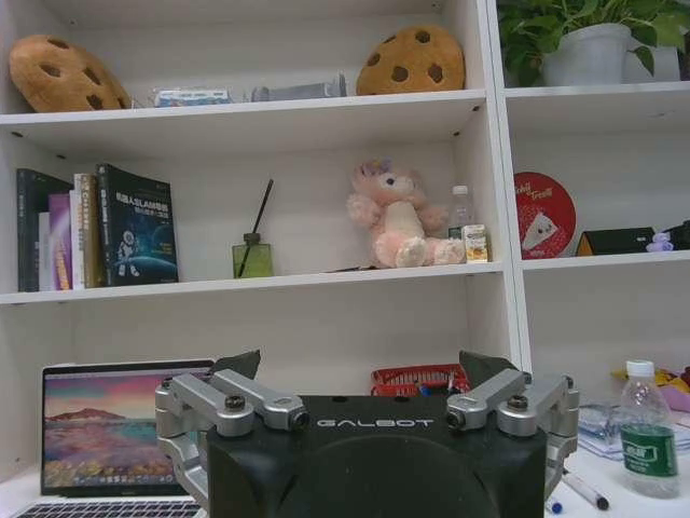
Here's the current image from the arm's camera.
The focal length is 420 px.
**Camera distance of the green label near <647, 442>?
[A] 56.7 cm
[B] 125.3 cm
[C] 38.1 cm
[D] 84.3 cm**
[A] 56.7 cm

**How far does the spot at pixel <162, 273> lie from the point of view of this shot?
[A] 312.0 cm
[B] 95.3 cm
[C] 172.5 cm**
[B] 95.3 cm

**If I'm looking through this camera, how far away is the spot at pixel <161, 81>?
[A] 48.4 cm
[B] 105.2 cm
[C] 22.3 cm
[D] 228.6 cm**
[B] 105.2 cm

**Relative to the spot at pixel <623, 408>, how far back does the spot at pixel <129, 112> sit?
[A] 22.9 cm
[B] 43.0 cm
[C] 80.8 cm**
[A] 22.9 cm

**Camera-to-spot at pixel <301, 186> range?
[A] 52.5 cm
[B] 207.5 cm
[C] 104.4 cm
[D] 412.4 cm**
[C] 104.4 cm

